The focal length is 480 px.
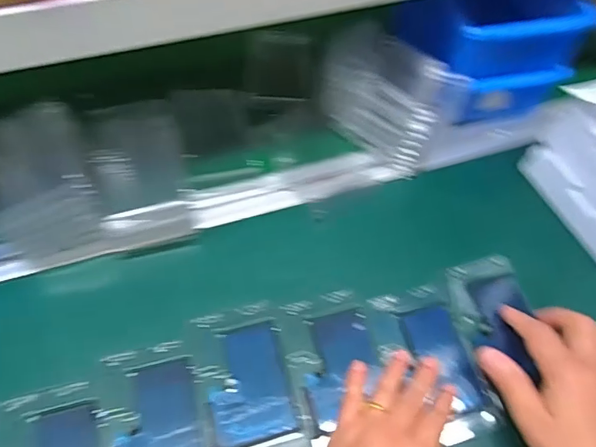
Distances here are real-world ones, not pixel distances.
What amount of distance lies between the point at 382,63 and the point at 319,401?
1.098ft

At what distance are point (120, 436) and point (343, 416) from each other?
16.5 centimetres

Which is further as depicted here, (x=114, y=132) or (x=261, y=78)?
(x=261, y=78)

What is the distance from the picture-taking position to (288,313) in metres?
0.409

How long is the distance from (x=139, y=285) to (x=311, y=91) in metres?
0.275

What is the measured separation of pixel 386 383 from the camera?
1.205ft

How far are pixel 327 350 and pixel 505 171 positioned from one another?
278 mm

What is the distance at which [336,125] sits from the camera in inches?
20.37

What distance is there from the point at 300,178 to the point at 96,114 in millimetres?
203

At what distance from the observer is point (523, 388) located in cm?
34.7

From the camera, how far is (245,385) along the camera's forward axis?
37.6cm

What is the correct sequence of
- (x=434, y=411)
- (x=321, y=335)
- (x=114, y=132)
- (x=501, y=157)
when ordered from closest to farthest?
(x=434, y=411), (x=321, y=335), (x=114, y=132), (x=501, y=157)

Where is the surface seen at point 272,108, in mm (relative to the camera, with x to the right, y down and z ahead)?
(-28, -125, 530)

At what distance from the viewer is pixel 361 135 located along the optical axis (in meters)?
0.504

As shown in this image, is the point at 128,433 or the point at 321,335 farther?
the point at 321,335

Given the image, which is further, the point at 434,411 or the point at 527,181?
the point at 527,181

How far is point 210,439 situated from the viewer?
1.160 ft

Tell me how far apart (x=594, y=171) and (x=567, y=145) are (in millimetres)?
37

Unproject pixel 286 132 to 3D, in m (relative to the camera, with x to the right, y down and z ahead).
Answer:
(-0.012, -0.096, 0.519)

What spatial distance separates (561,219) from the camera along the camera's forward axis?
1.585ft

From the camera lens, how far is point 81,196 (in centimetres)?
40.8

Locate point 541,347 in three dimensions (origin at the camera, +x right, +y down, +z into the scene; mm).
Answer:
(186, 95, 367)

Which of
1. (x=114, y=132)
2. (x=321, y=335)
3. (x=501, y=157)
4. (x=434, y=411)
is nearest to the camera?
(x=434, y=411)
